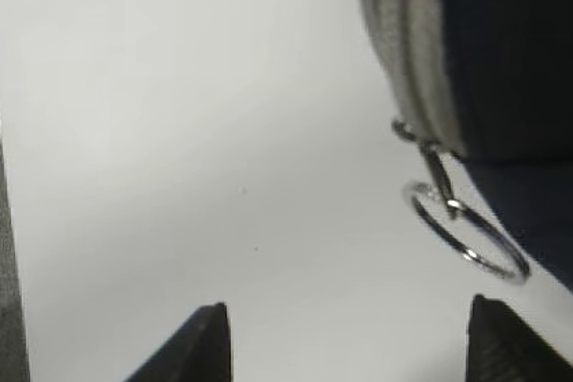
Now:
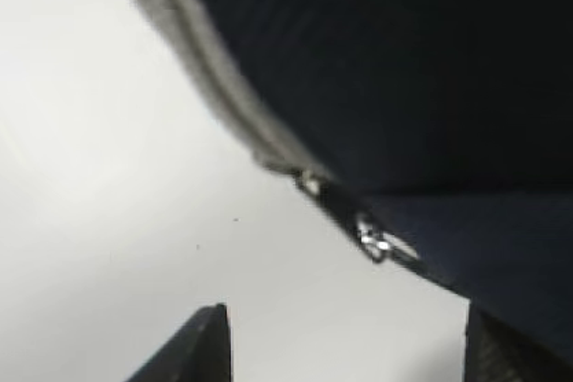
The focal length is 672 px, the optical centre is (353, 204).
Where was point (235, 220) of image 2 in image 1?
[277, 174]
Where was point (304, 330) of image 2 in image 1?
[344, 279]
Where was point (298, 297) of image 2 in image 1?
[339, 249]
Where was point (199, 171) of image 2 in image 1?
[241, 125]
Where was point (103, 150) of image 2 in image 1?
[142, 98]
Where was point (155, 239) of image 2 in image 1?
[197, 187]
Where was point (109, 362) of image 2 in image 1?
[151, 298]
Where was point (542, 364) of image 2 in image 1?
on the gripper
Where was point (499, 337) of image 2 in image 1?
on the gripper
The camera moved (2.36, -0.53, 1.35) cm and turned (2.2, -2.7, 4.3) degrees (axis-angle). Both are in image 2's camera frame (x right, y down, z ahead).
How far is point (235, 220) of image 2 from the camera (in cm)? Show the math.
Match in image 1: (277, 174)
Lens distortion: small
Without the rotation = (277, 174) rotated by (-2.2, 2.7, -4.3) degrees = (308, 204)
Parallax in x = 308 - 235 = 73 px
Pixels from centre = 308 - 353 = -45 px
Depth = (focal length * move right - pixels from centre * move ahead) / parallax = (672 * 2.36 - (-45) * 1.35) / 73 = (1585.92 - (-60.75)) / 73 = 1646.67 / 73 = 22.6 cm
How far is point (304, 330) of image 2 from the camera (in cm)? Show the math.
Match in image 1: (344, 279)
Lens distortion: small
Without the rotation = (344, 279) rotated by (-2.2, 2.7, -4.3) degrees = (382, 305)
Parallax in x = 382 - 304 = 78 px
Pixels from centre = 382 - 353 = 29 px
Depth = (focal length * move right - pixels from centre * move ahead) / parallax = (672 * 2.36 - 29 * 1.35) / 78 = (1585.92 - 39.15) / 78 = 1546.77 / 78 = 19.8 cm
